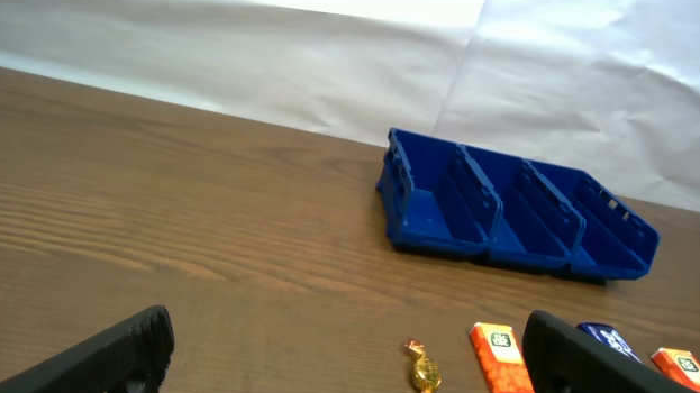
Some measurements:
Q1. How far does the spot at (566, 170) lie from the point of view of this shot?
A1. 51.8 centimeters

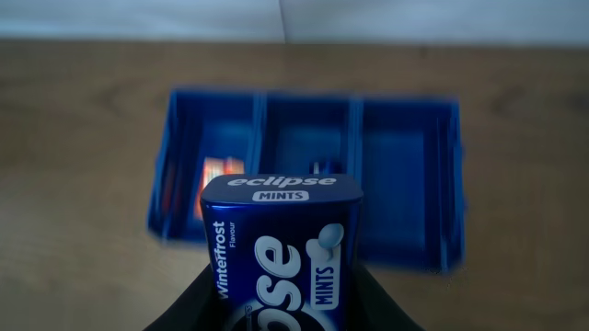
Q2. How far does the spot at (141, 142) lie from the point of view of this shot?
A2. 40.4 centimeters

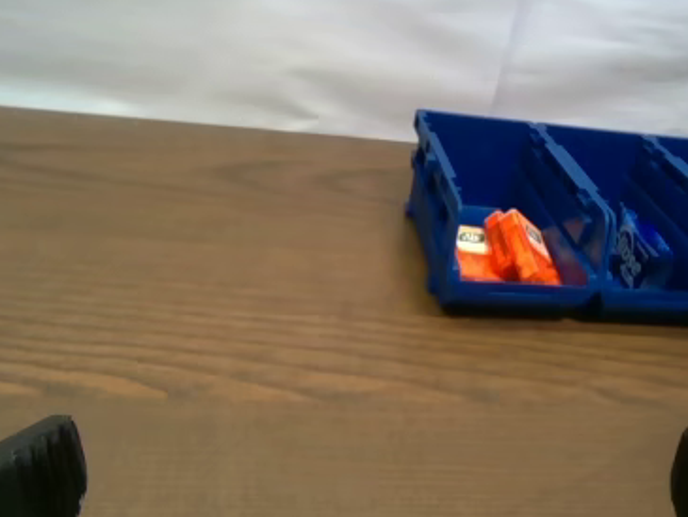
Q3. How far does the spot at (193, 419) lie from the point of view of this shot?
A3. 30.8 centimeters

